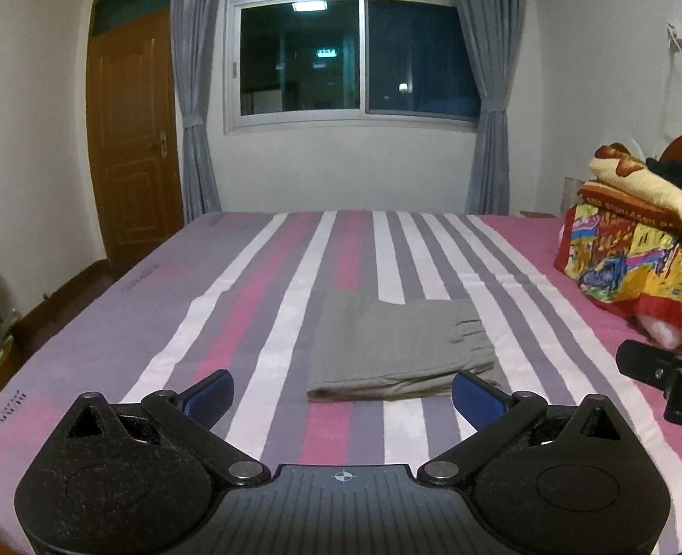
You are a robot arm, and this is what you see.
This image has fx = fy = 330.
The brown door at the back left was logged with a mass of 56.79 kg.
(1) In this picture, how far from the camera is point (452, 276)? Measure in m. Digits only.
Solution: 0.81
(2) What distance separates the grey pants @ (400, 348) from the camera? Measure in m. Digits only.
Solution: 0.50
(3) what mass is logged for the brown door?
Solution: The brown door's logged mass is 56.79 kg.
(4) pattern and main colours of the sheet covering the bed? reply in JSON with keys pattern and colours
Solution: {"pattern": "stripes", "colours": ["grey", "white", "pink"]}
(5) For this image, determine the depth of point (184, 84). Measure in m. Digits only.
Solution: 1.61
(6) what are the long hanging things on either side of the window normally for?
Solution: blocking light and giving privacy
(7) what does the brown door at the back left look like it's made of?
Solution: wood
